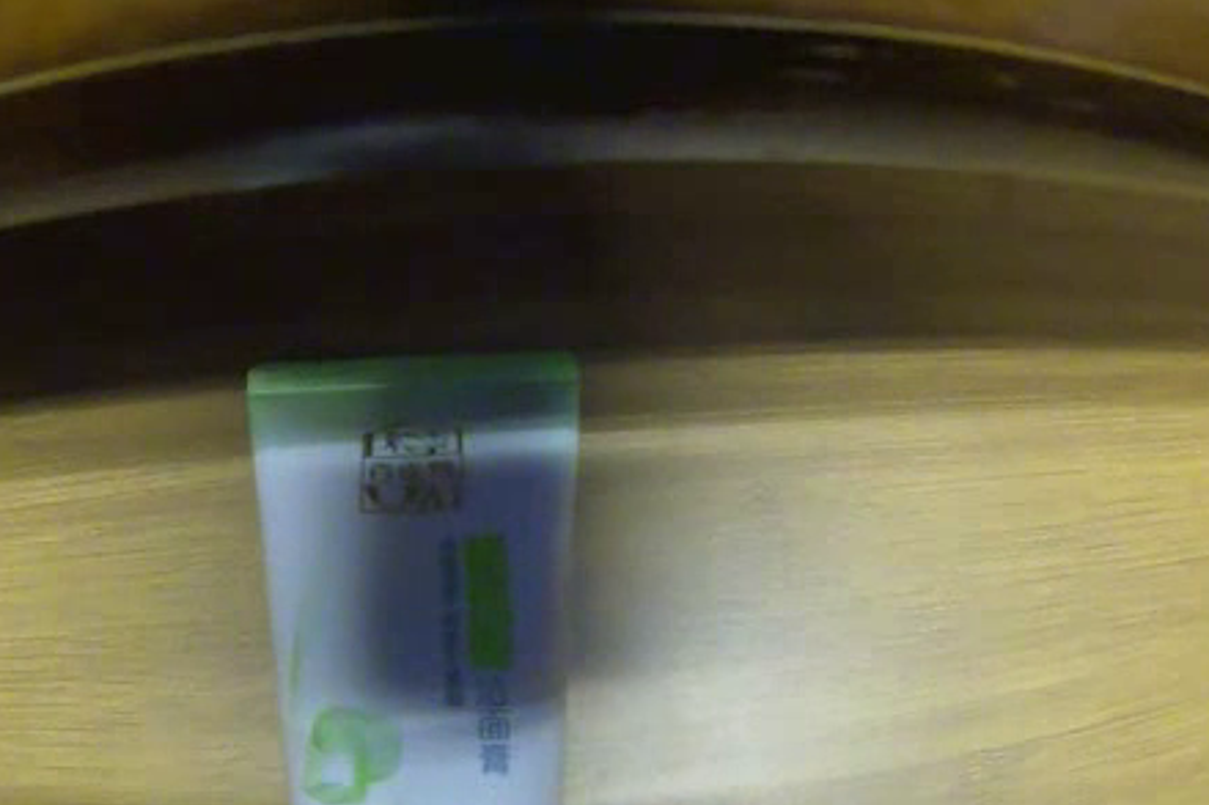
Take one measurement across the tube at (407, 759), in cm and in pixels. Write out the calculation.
Real size ≈ 3.4 cm
Endpoints: (289, 759), (561, 759)
Apparent size = 561 − 289 = 272 px
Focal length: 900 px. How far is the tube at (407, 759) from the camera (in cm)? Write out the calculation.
Distance from the camera = focal length × real size ÷ apparent size = 900 × 3.4 ÷ 272 = 11.2 cm
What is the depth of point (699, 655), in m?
0.131
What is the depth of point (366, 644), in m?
0.103
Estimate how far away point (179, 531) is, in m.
0.130
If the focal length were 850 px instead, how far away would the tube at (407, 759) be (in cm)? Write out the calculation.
Distance from the camera = focal length × real size ÷ apparent size = 850 × 3.4 ÷ 272 = 10.6 cm
